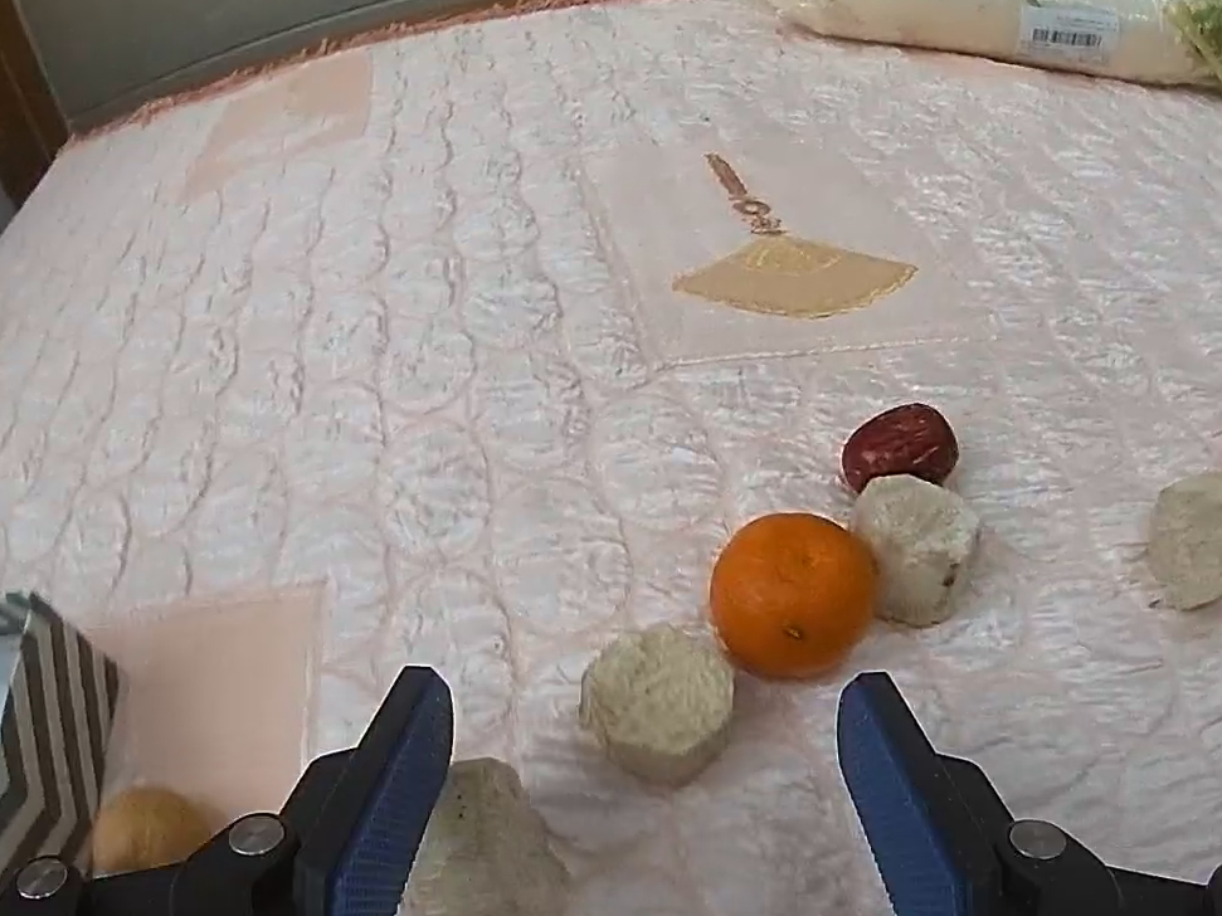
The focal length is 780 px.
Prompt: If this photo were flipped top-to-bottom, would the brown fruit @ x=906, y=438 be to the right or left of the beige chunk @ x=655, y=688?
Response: Right.

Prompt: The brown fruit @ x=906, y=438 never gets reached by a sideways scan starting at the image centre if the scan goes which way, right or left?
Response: Left.

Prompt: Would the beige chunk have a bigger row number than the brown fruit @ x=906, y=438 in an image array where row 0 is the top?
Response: Yes.

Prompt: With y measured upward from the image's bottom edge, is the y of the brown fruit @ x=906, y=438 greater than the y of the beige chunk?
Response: Yes.

